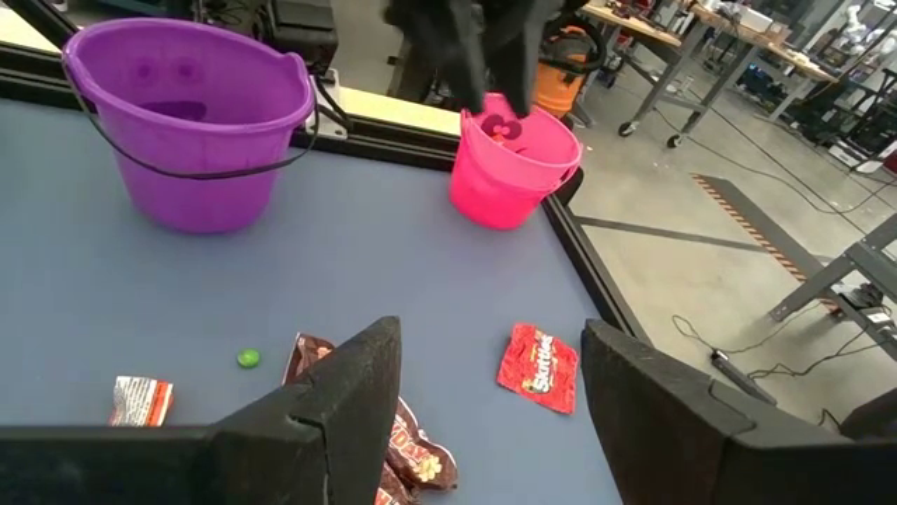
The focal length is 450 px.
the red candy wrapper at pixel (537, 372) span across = 72 millimetres
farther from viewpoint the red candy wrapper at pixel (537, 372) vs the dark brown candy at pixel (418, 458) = the red candy wrapper
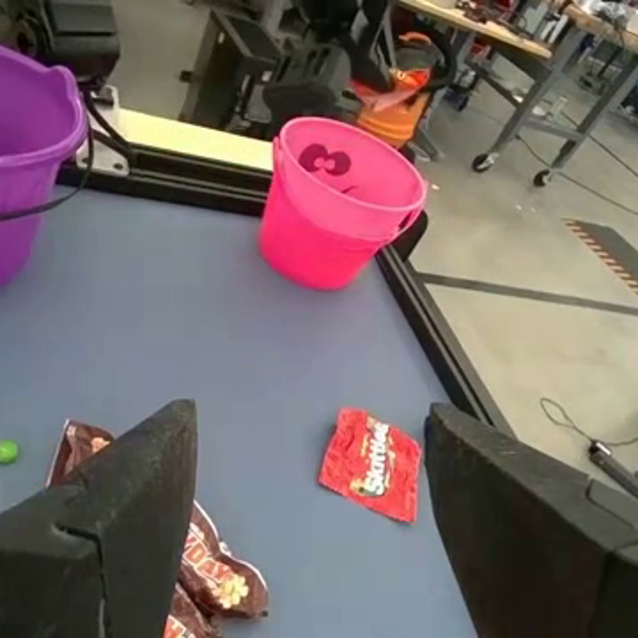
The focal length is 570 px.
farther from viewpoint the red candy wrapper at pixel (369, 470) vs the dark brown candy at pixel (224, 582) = the red candy wrapper
